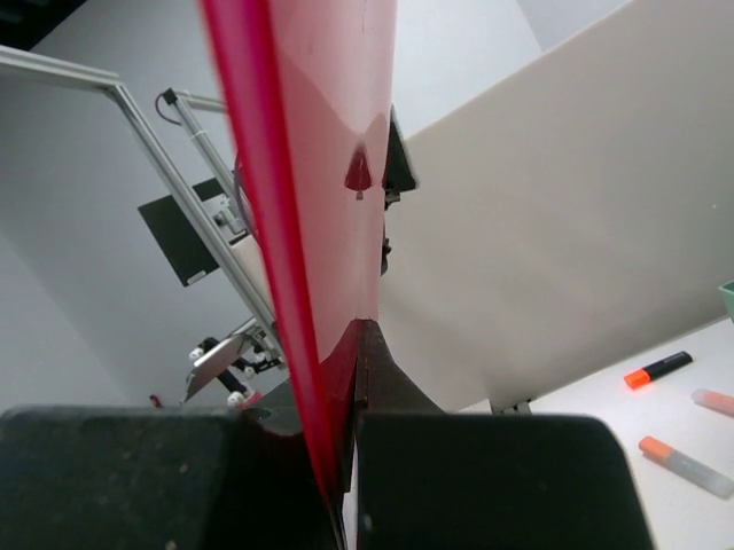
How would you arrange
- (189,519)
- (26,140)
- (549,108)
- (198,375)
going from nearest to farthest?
(189,519)
(549,108)
(198,375)
(26,140)

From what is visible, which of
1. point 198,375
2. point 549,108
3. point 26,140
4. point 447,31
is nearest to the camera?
point 549,108

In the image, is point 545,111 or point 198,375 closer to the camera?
point 545,111

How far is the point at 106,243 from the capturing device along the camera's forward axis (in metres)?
2.452

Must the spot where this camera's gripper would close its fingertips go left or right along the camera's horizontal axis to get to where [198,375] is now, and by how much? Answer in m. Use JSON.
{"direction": "left", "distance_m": 0.410}

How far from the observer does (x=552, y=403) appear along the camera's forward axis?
32.22 inches

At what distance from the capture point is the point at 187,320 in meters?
2.511

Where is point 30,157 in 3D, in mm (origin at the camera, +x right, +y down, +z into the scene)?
(-1855, -613, 2379)

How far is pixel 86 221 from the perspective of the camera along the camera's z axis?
2.433 meters

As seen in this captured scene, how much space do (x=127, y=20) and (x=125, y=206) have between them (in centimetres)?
91.5

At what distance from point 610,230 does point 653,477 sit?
0.421 meters

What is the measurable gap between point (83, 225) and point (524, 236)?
2.484 metres

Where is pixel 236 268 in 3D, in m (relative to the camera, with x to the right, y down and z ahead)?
(-0.276, -0.006, 0.885)

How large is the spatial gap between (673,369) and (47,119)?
113.42 inches

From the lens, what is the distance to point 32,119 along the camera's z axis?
2.329 metres

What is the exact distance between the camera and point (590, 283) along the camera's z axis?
2.754ft

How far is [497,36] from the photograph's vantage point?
1875 mm

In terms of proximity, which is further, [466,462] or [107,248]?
[107,248]

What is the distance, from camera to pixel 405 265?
2.864 feet

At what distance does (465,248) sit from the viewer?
852mm

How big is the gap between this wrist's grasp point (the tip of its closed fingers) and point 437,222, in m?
0.715

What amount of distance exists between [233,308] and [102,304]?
781mm

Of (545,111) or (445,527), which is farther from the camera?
(545,111)

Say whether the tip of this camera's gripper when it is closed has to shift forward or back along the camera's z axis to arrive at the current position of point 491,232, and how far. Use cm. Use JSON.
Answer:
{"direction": "forward", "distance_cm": 68.9}

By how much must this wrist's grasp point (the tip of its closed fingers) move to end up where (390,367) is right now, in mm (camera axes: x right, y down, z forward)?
(9, 2, -49)

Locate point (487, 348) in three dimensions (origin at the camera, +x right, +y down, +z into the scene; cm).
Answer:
(22.1, 15.3, 89.5)

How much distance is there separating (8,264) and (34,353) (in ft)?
1.724
